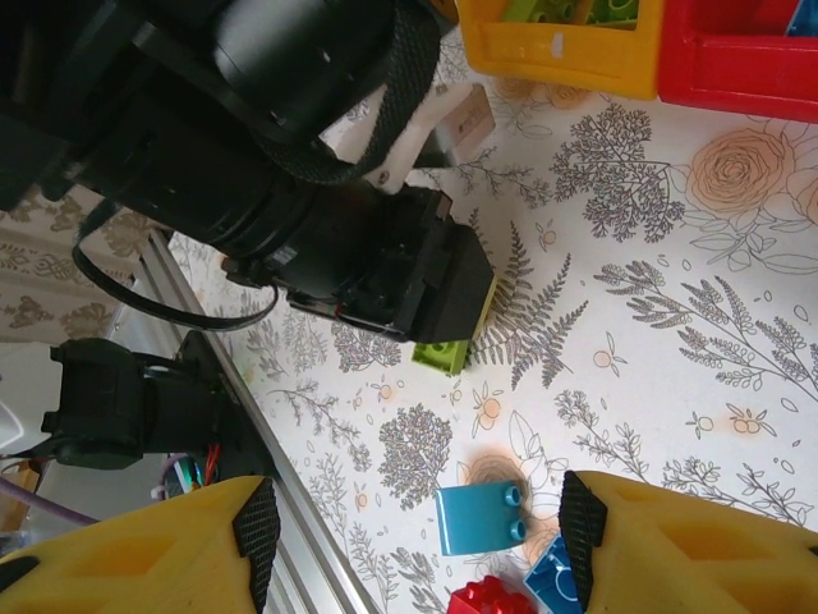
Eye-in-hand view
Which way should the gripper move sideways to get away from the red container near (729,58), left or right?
left
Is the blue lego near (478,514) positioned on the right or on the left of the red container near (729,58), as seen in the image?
left
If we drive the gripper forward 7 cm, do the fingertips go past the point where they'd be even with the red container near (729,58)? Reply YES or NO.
NO
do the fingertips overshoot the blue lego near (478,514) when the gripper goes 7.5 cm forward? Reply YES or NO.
NO
